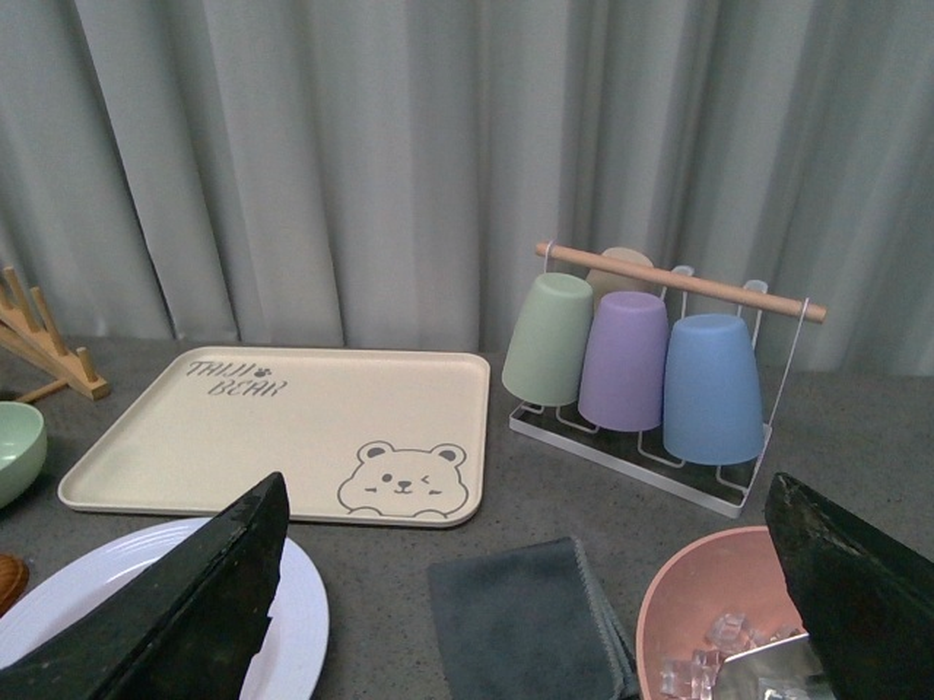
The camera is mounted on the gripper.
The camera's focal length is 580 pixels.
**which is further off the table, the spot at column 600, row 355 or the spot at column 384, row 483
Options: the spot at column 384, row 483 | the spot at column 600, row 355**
the spot at column 600, row 355

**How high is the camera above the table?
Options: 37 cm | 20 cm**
37 cm

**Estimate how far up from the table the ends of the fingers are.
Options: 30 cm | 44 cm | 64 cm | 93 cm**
30 cm

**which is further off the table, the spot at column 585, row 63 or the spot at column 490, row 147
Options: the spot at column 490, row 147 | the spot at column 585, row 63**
the spot at column 585, row 63

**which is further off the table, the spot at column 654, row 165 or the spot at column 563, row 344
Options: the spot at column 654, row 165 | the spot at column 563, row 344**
the spot at column 654, row 165

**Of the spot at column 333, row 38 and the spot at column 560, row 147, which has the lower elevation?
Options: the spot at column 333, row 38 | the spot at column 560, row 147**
the spot at column 560, row 147

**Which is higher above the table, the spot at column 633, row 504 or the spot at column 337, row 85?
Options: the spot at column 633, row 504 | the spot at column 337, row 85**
the spot at column 337, row 85

